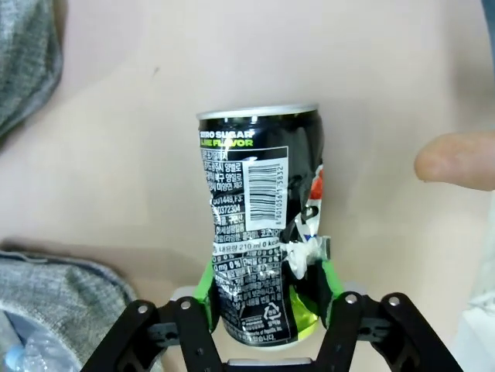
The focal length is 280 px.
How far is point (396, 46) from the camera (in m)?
0.121
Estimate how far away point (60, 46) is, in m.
0.130
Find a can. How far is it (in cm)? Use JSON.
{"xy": [261, 153], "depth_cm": 9.7}
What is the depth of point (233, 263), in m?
0.112
